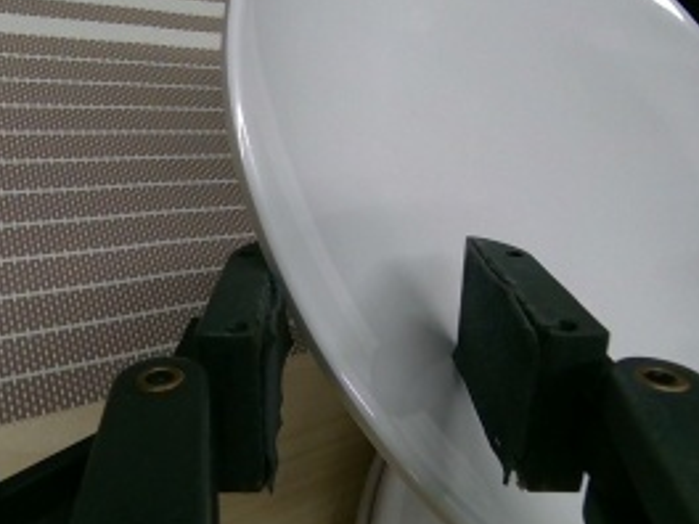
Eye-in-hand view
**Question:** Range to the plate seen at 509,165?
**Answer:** 143 millimeters.

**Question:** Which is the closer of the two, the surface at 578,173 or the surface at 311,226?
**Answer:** The surface at 311,226.

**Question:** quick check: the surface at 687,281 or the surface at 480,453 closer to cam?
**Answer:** The surface at 480,453.

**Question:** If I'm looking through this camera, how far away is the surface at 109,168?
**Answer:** 207 millimeters.

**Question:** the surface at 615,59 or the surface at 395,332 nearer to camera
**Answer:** The surface at 395,332.

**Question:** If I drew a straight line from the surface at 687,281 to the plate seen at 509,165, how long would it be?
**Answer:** 69 millimeters.

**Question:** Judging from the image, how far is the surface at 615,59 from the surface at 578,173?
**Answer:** 53 millimeters.

